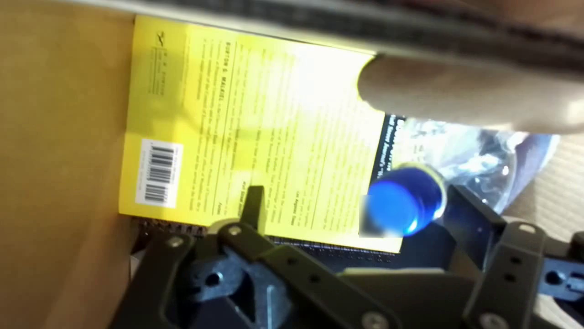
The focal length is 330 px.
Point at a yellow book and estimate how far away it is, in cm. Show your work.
Pixel: (255, 128)
Edges: (127, 114), (376, 150)
Size in pixels = √((376 - 127)² + (150 - 114)²) = 252 px
Real size ≈ 17.5 cm
Depth = focal length · real size / size in pixels = 330 · 17.5 / 252 = 22.9 cm
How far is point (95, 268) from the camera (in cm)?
21.8
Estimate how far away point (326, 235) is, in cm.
25.6
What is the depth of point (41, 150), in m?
0.128
